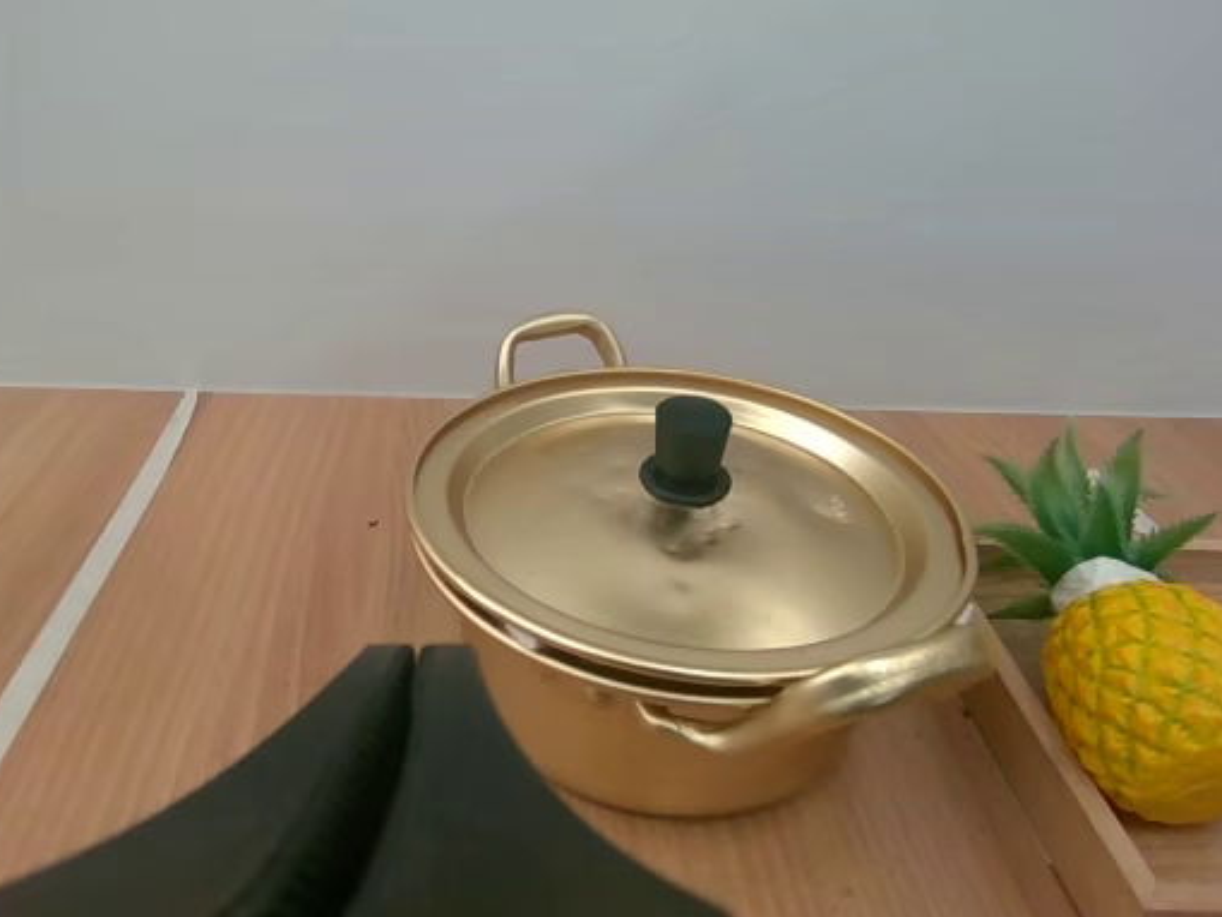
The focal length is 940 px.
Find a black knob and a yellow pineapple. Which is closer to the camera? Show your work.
Black knob: pixel (680, 474), depth ≈ 27.7 cm
Yellow pineapple: pixel (1155, 670), depth ≈ 24.6 cm
Comparison: 24.6 < 27.7
Answer: yellow pineapple
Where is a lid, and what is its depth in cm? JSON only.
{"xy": [589, 505], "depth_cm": 27.9}
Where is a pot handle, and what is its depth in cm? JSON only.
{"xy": [567, 322], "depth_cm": 36.2}
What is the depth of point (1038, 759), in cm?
27.1
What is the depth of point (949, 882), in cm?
25.6
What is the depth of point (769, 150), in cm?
43.0
